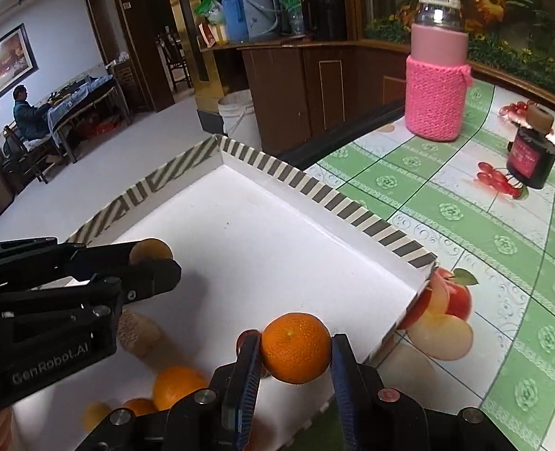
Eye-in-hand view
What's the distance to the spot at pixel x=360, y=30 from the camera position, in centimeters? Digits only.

103.6

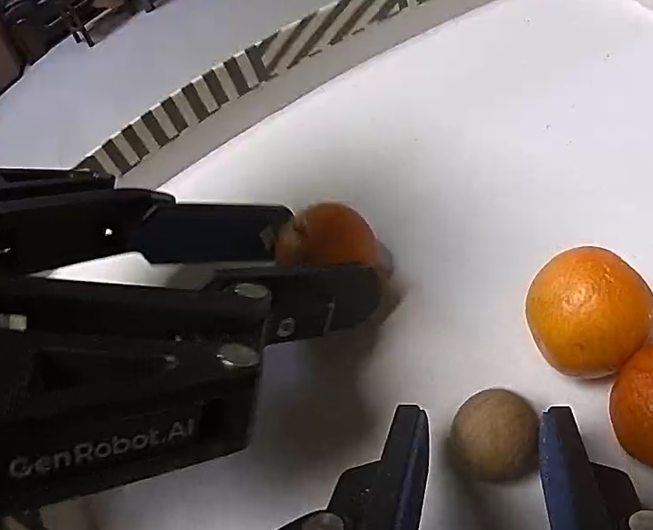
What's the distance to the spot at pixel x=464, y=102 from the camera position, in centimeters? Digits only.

21.0

